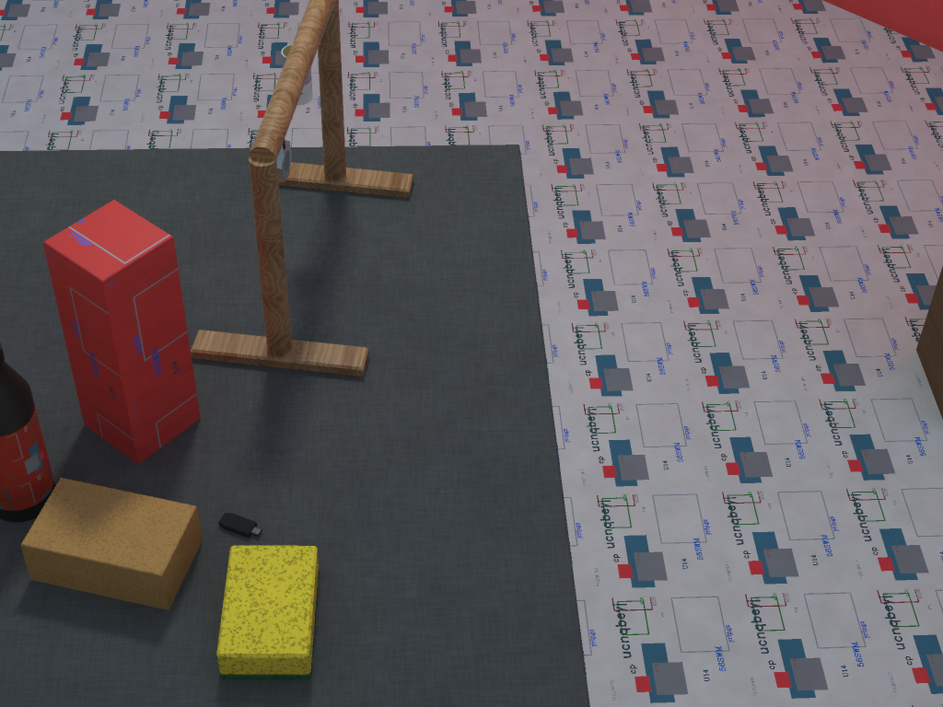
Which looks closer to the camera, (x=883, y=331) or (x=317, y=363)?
(x=317, y=363)

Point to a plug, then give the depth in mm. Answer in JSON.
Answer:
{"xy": [239, 525], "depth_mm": 1237}

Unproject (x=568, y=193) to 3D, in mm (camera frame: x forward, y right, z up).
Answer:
(3037, 196, 322)

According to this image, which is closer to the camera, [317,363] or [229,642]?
[229,642]

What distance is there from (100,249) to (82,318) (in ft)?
0.216

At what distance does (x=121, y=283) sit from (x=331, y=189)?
1.431 ft

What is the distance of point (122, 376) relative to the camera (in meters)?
1.217

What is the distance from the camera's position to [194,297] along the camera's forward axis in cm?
144.4

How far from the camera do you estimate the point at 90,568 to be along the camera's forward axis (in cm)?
116.7

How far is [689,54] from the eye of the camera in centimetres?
341.4

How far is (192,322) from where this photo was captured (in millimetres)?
1419

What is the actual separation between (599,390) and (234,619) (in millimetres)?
1559

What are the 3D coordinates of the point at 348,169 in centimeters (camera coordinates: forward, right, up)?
(157.4, -12.8, 19.2)

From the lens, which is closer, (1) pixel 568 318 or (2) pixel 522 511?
(2) pixel 522 511

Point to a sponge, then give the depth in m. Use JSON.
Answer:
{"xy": [269, 613], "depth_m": 1.142}

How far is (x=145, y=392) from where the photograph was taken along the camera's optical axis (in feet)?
4.103

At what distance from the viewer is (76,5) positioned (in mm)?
3506

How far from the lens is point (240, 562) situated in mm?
1177

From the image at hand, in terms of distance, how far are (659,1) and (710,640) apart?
182.6cm
